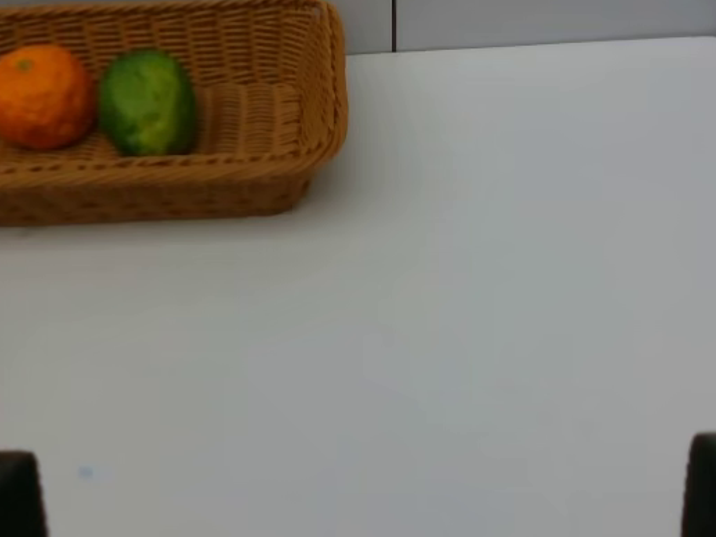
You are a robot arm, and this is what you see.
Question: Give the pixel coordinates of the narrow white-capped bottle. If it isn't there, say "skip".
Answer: skip

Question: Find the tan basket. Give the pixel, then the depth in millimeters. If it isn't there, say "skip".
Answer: (321, 72), 555 mm

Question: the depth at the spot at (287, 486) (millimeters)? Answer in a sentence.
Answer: The scene depth at the spot at (287, 486) is 399 mm.

